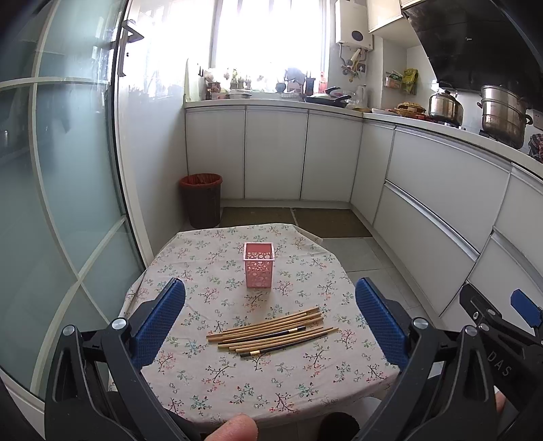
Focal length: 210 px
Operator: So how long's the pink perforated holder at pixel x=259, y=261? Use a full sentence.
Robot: The length of the pink perforated holder at pixel x=259, y=261 is about 12.1 cm.
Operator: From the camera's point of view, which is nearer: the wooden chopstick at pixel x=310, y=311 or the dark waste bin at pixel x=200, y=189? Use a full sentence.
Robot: Comparing the wooden chopstick at pixel x=310, y=311 and the dark waste bin at pixel x=200, y=189, the smaller distance from the camera belongs to the wooden chopstick.
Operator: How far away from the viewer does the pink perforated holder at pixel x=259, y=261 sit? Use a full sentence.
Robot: Looking through the camera, the pink perforated holder at pixel x=259, y=261 is about 49.6 cm away.
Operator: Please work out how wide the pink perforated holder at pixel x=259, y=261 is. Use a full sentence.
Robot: A gripper closing on the pink perforated holder at pixel x=259, y=261 needs an opening of about 6.9 cm.
